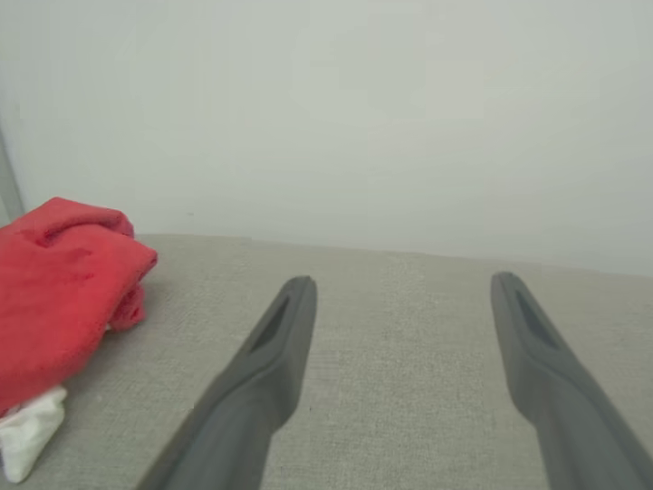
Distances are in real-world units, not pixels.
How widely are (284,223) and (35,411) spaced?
0.50 meters

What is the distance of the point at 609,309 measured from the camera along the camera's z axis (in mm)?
366

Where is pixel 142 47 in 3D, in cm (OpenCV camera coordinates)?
(-24.5, -26.9, 66.5)

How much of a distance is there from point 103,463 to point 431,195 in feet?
1.72

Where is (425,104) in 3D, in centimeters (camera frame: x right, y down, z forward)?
(13.6, -19.7, 60.9)

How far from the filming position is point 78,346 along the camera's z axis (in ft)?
0.96

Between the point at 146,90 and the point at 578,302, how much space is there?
0.64 m

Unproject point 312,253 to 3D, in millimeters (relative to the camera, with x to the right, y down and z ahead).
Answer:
(-13, 9, 486)

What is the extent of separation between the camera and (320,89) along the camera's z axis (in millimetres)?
633

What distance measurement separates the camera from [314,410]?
0.27 metres

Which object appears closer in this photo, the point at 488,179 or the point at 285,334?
the point at 285,334

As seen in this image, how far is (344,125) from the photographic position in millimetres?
646

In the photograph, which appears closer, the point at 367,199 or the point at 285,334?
the point at 285,334

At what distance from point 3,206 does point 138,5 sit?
0.38 meters

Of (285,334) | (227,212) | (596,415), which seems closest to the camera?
(596,415)

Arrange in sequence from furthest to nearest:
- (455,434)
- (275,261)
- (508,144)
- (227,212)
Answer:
(227,212) → (508,144) → (275,261) → (455,434)

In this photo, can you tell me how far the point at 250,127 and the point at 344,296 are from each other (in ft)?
1.24

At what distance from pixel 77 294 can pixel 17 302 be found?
3.1 centimetres

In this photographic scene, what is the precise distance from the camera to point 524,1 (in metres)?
0.53

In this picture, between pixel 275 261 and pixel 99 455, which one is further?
pixel 275 261

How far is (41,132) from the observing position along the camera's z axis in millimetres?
754

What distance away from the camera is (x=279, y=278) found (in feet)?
1.40

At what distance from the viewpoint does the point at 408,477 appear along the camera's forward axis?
22.8 centimetres
